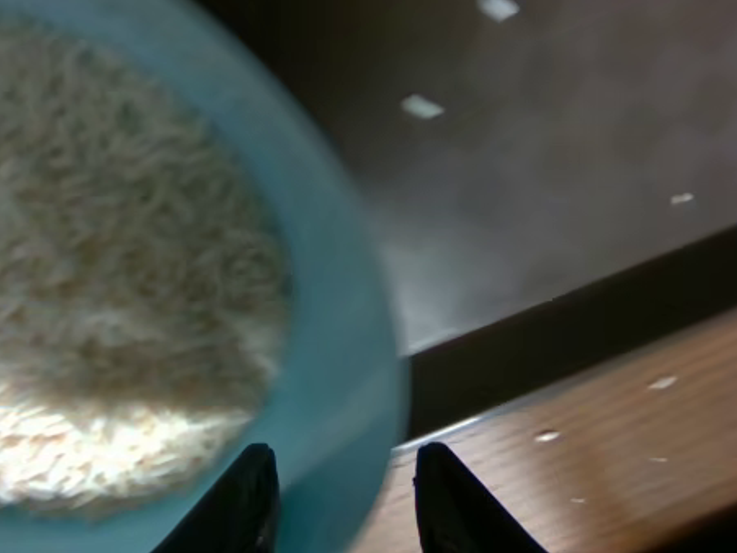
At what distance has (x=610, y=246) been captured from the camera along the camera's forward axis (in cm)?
12.4

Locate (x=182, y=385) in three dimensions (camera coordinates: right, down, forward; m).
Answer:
(-0.040, 0.023, 0.110)

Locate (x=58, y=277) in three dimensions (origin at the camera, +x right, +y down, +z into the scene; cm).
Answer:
(-5.9, 0.0, 9.7)

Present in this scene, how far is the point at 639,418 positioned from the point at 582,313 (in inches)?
2.00

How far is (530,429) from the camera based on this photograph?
0.15 m

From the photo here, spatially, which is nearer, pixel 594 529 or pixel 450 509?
pixel 450 509

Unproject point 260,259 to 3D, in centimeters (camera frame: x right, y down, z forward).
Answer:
(-2.2, -0.3, 10.8)

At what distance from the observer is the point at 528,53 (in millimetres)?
101

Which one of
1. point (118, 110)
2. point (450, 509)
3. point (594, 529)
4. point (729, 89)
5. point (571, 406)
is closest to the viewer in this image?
point (450, 509)

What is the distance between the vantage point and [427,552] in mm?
87

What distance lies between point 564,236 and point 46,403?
116 millimetres

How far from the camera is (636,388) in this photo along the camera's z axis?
0.15 m

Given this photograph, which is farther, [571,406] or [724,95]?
[571,406]

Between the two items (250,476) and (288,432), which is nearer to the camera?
(250,476)

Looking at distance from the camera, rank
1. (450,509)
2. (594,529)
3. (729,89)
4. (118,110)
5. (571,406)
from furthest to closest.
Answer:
(594,529)
(571,406)
(729,89)
(118,110)
(450,509)

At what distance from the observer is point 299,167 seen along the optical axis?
0.334 ft

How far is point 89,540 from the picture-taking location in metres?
0.12

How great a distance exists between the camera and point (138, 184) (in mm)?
95

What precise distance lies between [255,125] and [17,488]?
3.70 inches

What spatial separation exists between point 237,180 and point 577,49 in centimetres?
7.0

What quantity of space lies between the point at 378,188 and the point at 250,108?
0.094ft

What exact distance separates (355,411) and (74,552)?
0.236 ft

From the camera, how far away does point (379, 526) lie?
152 mm
